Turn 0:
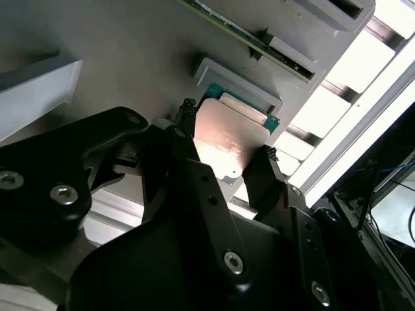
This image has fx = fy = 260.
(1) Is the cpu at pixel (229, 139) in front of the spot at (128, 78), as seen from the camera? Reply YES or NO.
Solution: YES.
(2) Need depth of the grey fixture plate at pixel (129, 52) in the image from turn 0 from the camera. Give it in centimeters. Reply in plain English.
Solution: About 16.0cm from the camera.
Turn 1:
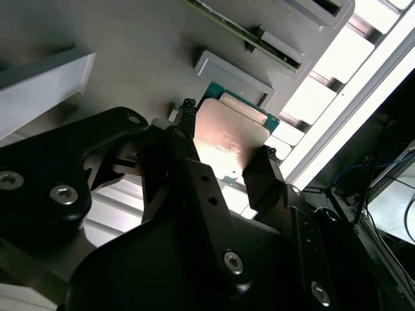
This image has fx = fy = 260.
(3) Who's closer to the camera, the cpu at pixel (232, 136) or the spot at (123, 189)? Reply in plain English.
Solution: It's the cpu at pixel (232, 136).
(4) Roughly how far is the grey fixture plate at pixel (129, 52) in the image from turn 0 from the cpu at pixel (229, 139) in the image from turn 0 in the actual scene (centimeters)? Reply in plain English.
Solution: 8.4cm
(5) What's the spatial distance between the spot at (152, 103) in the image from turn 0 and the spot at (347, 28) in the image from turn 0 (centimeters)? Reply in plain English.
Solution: My estimate is 12.1cm.
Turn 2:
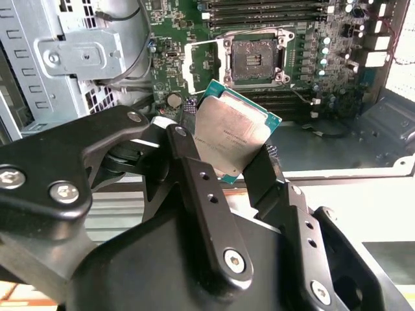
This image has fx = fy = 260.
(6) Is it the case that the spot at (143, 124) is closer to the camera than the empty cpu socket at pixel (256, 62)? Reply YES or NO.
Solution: YES.
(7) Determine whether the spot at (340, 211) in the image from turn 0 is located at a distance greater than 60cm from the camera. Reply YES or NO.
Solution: YES.
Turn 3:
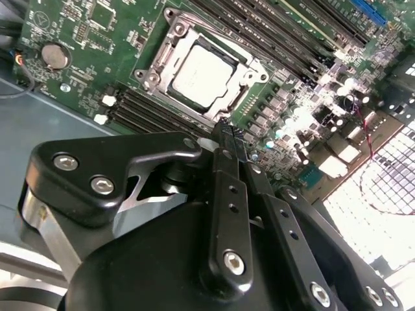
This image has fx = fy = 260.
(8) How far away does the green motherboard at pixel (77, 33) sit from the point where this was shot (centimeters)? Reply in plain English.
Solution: Maybe 20.8cm.
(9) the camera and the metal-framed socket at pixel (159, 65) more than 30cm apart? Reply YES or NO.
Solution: NO.
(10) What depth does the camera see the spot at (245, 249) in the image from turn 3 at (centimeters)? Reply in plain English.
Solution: Depth: 6.8cm.
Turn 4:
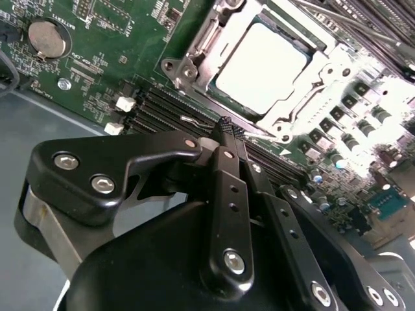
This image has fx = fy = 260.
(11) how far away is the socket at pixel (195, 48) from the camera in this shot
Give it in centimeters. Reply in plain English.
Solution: Roughly 14.6cm.
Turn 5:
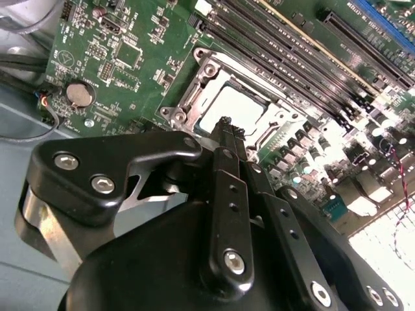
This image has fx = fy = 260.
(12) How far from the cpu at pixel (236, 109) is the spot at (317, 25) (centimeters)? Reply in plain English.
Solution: About 8.1cm apart.
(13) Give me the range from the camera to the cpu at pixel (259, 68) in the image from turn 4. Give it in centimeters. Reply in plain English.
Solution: 14.9cm.
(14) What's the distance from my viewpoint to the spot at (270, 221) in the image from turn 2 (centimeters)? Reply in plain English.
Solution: I'd say 11.1cm.
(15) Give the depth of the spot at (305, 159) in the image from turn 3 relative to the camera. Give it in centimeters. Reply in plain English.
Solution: Maybe 26.3cm.
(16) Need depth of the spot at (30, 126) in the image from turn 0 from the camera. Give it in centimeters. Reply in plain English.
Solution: It's about 18.8cm away.
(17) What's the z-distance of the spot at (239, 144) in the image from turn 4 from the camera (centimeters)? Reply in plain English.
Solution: The depth is 14.0cm.
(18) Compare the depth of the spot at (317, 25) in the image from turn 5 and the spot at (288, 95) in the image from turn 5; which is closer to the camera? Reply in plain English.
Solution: The spot at (317, 25) in the image from turn 5 is nearer the lens.
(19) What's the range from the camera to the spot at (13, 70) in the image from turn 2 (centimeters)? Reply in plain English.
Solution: Close to 28.4cm.
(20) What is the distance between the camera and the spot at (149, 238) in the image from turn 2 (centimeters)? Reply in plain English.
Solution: The spot at (149, 238) in the image from turn 2 sits about 6.6cm away.
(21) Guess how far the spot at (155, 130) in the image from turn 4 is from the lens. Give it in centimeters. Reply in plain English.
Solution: Maybe 18.3cm.
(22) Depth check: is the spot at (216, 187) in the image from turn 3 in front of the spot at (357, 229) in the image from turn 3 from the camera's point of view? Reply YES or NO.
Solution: YES.
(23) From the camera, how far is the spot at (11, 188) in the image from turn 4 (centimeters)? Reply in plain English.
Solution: Its depth is about 22.7cm.
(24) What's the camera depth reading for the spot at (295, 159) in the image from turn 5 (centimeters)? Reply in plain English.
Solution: Estimated at 24.2cm.
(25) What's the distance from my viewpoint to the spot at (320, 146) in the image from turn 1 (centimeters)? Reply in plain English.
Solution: 22.5cm.
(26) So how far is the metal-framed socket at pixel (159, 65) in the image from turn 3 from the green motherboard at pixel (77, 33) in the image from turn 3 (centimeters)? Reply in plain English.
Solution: approx 7.1cm
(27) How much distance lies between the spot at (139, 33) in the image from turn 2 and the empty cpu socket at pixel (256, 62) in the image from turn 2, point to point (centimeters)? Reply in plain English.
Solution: Just about 16.1cm.
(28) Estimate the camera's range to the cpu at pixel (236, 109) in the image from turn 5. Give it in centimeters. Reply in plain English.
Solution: Depth: 20.7cm.
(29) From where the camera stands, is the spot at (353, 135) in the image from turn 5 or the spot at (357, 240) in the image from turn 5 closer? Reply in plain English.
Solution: The spot at (353, 135) in the image from turn 5, by the look of it.
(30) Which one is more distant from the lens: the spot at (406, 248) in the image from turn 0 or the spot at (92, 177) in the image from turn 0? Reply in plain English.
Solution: It would be the spot at (406, 248) in the image from turn 0.
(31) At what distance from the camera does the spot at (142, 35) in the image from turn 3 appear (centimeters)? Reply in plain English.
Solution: About 21.0cm.
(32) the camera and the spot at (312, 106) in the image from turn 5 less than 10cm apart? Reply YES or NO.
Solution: NO.
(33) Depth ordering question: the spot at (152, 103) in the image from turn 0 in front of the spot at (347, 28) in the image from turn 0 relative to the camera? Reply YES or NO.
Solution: NO.
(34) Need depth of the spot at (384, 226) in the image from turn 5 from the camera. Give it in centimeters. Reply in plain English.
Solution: Maybe 22.8cm.
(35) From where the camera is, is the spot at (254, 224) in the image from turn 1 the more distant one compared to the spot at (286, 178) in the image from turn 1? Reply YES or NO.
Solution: NO.
